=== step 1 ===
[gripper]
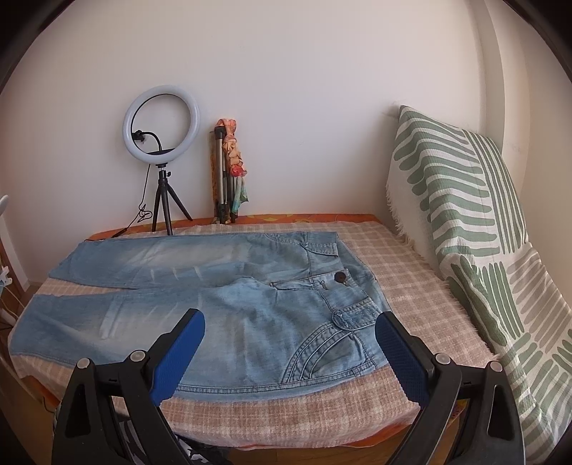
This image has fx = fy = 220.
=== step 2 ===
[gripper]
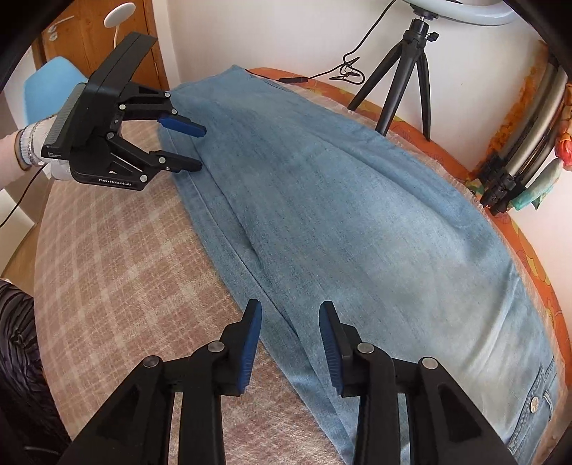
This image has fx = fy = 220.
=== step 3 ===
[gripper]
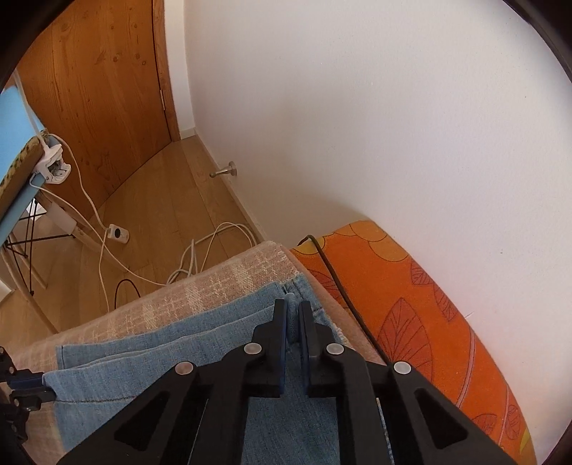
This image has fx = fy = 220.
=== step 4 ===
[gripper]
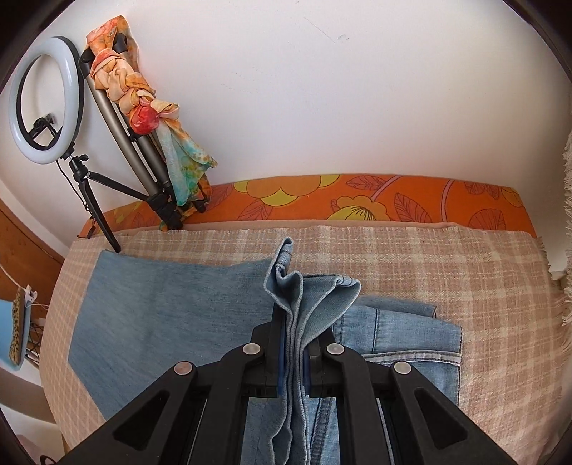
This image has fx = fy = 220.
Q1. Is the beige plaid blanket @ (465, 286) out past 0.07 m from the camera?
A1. yes

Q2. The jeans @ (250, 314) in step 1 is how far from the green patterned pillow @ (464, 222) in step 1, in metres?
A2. 0.576 m

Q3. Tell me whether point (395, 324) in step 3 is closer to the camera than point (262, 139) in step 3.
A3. yes

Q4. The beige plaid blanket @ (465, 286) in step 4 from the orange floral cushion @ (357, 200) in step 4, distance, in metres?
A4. 0.160 m

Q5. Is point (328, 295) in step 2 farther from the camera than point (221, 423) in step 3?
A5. yes

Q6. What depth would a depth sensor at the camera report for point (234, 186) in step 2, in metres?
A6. 0.199 m

